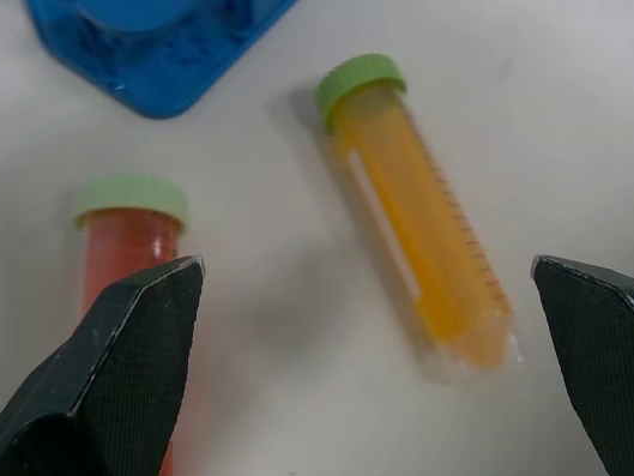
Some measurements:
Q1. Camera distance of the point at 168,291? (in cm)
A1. 8.2 cm.

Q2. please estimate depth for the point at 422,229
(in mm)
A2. 151 mm.

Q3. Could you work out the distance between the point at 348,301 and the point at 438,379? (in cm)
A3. 3.8 cm.

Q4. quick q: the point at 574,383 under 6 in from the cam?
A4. Yes.

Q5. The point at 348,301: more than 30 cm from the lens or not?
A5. No.

